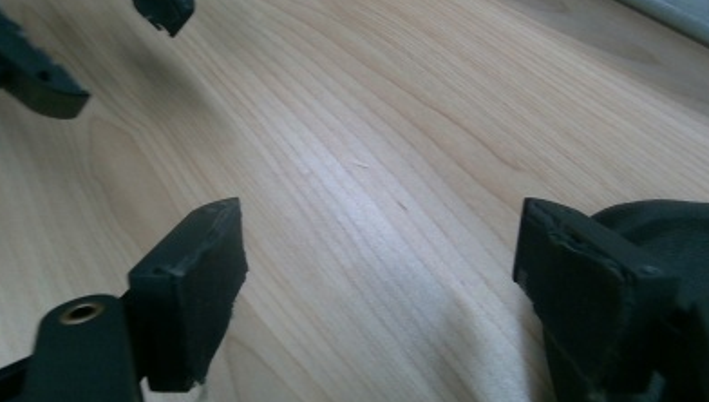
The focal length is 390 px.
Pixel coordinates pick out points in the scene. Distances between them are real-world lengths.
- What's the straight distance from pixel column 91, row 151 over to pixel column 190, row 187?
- 5.5 centimeters.
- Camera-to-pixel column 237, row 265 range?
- 9.1 centimeters.
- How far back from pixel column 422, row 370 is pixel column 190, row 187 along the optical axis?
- 3.6 centimeters.
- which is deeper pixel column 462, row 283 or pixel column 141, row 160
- Pixel column 141, row 160.
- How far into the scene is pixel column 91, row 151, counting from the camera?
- 17.6 centimeters.
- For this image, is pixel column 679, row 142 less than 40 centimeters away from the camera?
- Yes.
